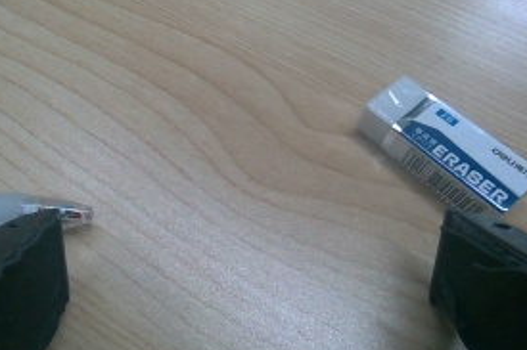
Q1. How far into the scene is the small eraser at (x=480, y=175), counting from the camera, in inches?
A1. Approximately 4 in

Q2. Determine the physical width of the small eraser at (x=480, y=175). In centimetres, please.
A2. Approximately 2 cm

